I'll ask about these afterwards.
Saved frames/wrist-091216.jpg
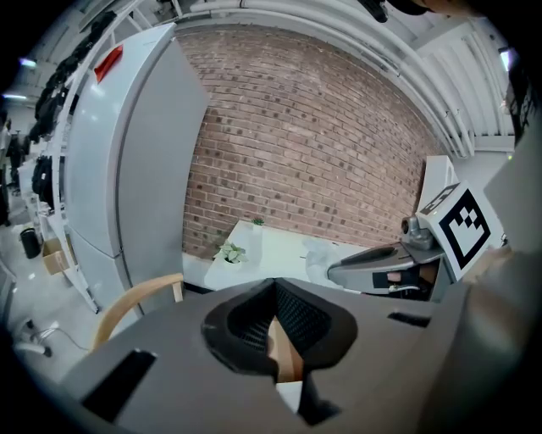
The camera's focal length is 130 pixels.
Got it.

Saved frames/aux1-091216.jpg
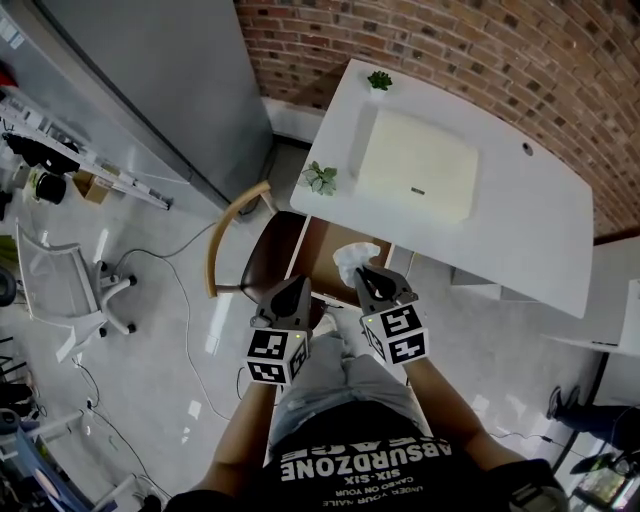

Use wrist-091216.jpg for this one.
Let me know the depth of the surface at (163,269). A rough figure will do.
approximately 615 mm

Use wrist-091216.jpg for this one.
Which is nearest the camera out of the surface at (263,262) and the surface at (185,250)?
the surface at (263,262)

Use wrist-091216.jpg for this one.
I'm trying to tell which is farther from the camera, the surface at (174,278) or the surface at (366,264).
the surface at (174,278)

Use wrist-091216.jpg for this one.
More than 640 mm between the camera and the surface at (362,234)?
yep

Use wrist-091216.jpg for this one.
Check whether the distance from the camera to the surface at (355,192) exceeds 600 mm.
yep

